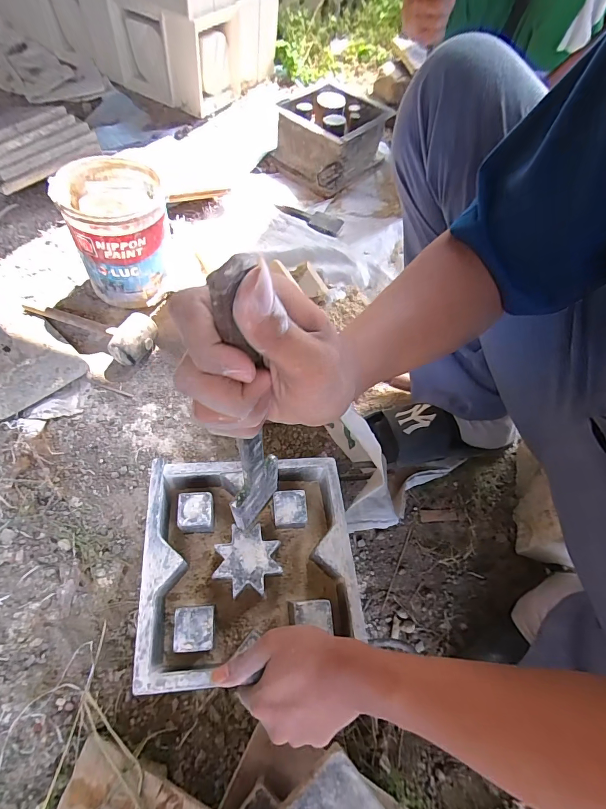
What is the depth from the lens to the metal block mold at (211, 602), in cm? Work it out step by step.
Edge pixels: (212, 462), (212, 689)
Physical span across the view ~ 26.4 cm
Apparent span = 689 - 462 = 227 px
Focal length ~ 360 px
Distance from the camera = focal length * physical span / apparent span = 360 * 26.4 / 227 = 41.9 cm
